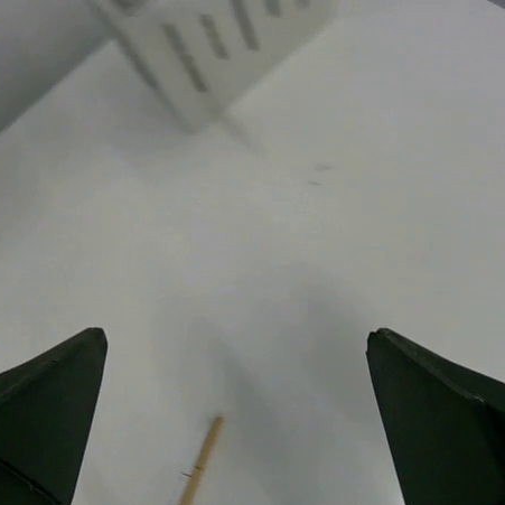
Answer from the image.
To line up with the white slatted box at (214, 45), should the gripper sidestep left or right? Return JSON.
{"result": "left"}
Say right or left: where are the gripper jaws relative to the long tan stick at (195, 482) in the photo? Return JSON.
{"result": "right"}
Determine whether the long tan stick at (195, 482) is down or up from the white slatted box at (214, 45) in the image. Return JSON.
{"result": "down"}
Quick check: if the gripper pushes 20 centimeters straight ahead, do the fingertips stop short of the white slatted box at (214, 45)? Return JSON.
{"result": true}
